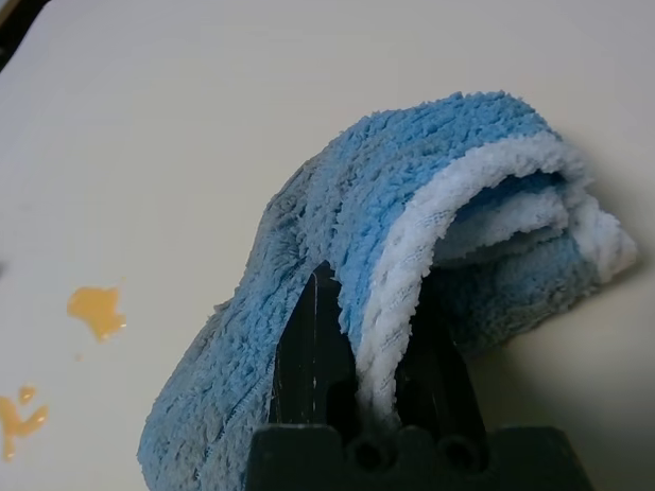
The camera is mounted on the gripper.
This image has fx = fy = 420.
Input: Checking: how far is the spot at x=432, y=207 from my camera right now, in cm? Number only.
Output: 8.6
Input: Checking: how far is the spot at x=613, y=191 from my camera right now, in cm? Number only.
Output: 11.3
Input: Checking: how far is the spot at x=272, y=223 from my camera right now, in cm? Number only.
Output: 13.4
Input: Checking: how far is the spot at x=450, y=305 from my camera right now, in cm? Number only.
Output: 11.8
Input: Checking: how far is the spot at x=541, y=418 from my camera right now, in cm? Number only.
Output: 10.8
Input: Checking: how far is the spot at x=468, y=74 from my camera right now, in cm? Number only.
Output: 15.1
